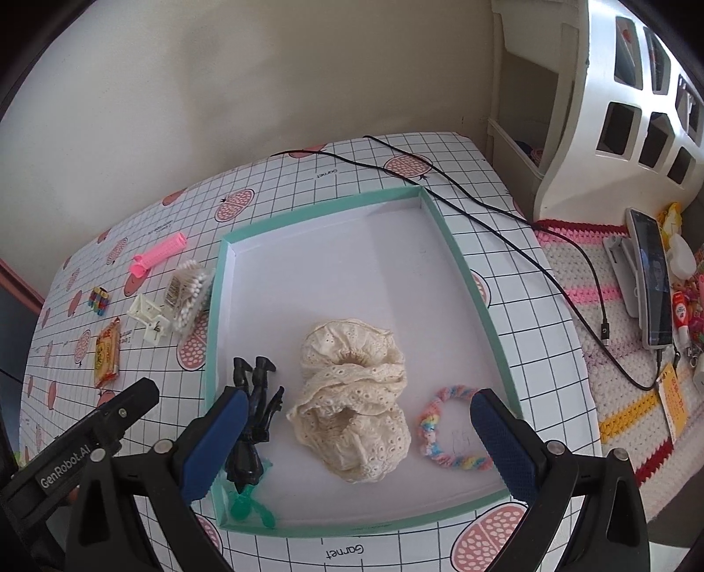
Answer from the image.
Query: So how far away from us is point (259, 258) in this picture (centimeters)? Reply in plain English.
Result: Around 28.6 cm.
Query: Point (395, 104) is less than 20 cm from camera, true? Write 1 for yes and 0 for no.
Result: 0
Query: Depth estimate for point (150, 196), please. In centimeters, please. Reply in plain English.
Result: Roughly 49.8 cm from the viewpoint.
